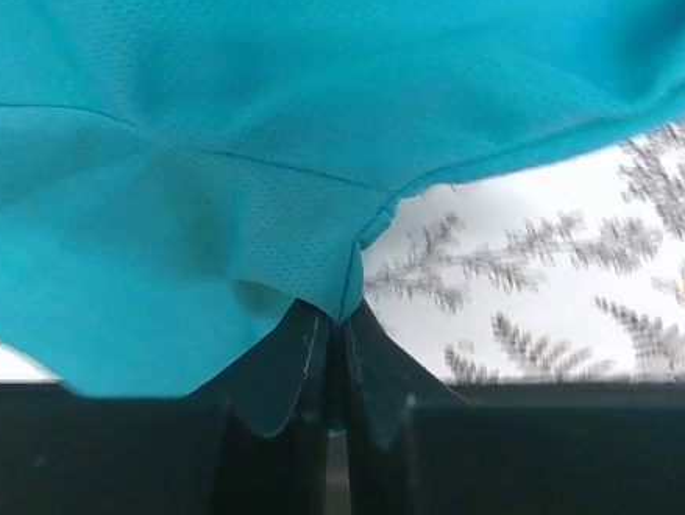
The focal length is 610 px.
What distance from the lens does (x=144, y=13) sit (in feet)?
0.39

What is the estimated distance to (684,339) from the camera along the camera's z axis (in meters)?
0.18

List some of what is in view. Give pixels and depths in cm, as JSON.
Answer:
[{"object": "teal cloth", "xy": [242, 30], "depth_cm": 12.5}]

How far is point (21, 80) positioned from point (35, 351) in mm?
94

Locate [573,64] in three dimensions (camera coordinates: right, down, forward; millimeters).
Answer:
(50, -41, 129)

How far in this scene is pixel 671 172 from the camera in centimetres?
15.0

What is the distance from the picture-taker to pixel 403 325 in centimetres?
18.8

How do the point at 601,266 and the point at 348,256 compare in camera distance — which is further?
the point at 601,266

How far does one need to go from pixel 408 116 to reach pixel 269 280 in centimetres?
5.0

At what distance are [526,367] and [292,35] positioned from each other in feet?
0.42

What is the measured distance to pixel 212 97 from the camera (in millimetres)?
133

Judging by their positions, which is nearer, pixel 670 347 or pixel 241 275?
pixel 241 275

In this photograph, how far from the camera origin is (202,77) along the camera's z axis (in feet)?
0.43

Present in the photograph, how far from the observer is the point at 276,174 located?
141mm

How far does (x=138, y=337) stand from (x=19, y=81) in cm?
8.1

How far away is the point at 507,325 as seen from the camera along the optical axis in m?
0.18

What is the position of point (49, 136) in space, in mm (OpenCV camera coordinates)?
(-70, -29, 143)

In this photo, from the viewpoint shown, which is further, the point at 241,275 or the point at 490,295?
the point at 490,295
